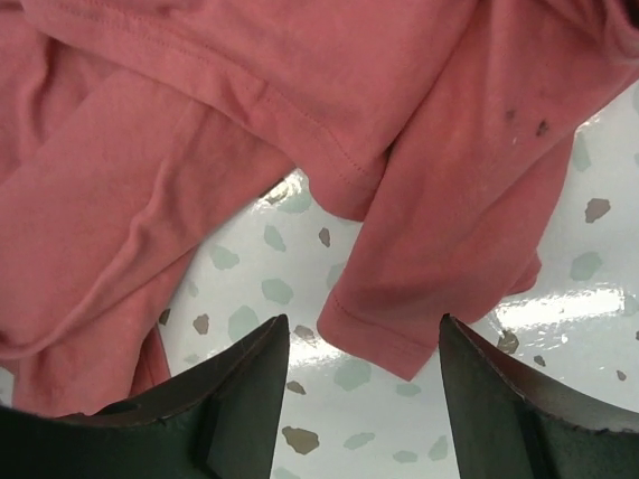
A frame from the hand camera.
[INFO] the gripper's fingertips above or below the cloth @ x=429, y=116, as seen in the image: below
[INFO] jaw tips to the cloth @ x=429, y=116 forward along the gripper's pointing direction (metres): 0.06
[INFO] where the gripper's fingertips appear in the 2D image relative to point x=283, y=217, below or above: below
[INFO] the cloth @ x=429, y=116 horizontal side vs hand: right
